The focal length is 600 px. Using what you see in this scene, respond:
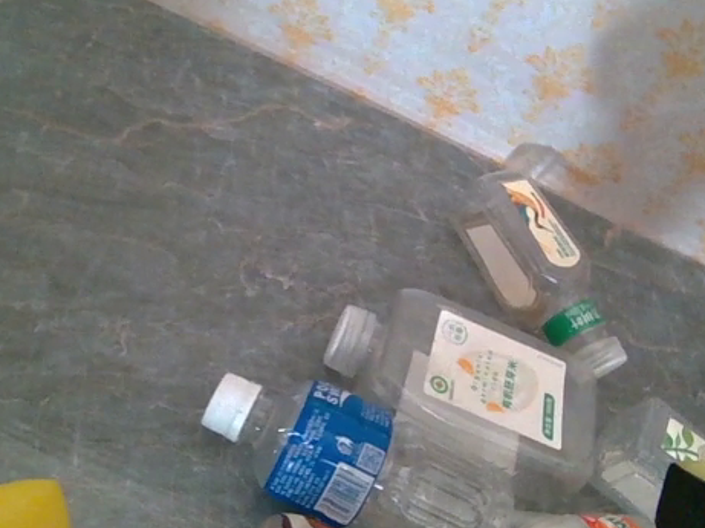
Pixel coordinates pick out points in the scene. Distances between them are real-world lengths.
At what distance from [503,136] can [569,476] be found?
0.313 metres

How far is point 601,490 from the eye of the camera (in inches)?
14.95

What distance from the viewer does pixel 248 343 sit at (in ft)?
1.215

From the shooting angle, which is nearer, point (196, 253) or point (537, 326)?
point (196, 253)

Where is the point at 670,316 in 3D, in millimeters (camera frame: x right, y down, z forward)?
(272, 44, 511)

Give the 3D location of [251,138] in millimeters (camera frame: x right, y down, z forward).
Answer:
(-79, -98, 472)

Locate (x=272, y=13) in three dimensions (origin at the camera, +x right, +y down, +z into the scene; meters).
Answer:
(-0.069, -0.217, 0.521)

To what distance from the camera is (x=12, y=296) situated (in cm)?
34.0

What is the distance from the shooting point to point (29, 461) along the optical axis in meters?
0.295

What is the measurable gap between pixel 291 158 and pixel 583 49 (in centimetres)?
24.2

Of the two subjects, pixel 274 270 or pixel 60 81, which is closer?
pixel 274 270

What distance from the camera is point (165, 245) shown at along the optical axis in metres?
0.391

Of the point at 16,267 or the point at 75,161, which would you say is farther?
the point at 75,161

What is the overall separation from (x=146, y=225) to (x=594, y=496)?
13.41 inches

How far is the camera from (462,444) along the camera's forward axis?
12.88 inches

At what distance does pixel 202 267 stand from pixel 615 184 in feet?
1.227

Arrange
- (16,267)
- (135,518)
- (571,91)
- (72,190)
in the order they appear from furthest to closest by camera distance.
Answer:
(571,91), (72,190), (16,267), (135,518)

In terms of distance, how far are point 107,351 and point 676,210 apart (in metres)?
0.488

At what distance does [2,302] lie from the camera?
33.6cm

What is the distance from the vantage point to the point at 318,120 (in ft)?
1.670

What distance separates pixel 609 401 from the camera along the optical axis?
1.424ft

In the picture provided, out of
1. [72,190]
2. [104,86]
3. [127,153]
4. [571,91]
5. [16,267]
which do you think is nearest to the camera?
[16,267]

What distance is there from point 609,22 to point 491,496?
354 mm
